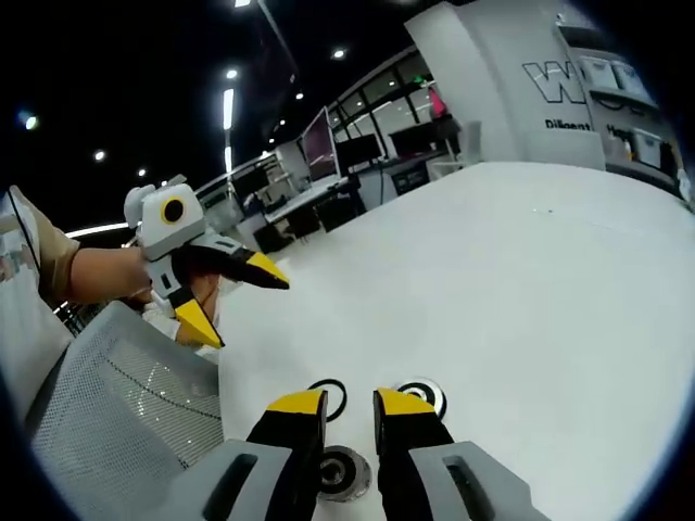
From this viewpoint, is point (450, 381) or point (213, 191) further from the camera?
point (213, 191)

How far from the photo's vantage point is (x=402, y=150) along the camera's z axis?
259.9 centimetres

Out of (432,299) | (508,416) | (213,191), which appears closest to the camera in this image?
(508,416)

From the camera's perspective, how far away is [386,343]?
215 mm

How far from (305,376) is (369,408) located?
8.1 centimetres

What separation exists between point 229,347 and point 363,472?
0.277 metres

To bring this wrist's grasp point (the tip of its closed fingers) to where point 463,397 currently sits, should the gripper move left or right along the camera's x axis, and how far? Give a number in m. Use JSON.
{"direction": "right", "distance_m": 0.079}

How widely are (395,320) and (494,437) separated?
157 millimetres

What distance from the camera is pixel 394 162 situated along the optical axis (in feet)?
6.178

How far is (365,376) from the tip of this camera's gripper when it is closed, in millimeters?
70

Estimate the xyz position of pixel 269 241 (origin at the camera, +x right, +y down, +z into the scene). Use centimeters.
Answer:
(-117.9, -51.2, 321.9)

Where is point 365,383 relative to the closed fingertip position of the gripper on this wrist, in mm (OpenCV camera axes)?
(9, 30, 57)

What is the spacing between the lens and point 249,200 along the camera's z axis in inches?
120.20

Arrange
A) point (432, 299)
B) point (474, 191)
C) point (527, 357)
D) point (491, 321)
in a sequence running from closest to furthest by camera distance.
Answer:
1. point (527, 357)
2. point (491, 321)
3. point (432, 299)
4. point (474, 191)

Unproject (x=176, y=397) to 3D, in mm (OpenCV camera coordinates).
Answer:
(-240, 169, 217)

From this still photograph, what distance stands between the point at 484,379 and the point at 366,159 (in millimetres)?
2506

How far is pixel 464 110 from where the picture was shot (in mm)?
1453

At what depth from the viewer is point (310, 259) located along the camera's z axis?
19.32 inches

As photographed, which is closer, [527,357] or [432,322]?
[527,357]

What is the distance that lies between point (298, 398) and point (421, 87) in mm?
3533

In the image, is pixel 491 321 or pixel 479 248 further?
pixel 479 248

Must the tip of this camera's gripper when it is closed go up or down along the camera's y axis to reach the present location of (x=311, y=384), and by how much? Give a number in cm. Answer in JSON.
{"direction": "down", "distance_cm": 4.2}

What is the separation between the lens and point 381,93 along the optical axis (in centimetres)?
272.9

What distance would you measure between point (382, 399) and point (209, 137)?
399.5 cm

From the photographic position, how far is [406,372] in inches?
6.96

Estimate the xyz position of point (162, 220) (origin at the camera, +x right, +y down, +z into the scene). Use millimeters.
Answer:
(-184, -54, 165)

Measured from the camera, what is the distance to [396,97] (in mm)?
2601
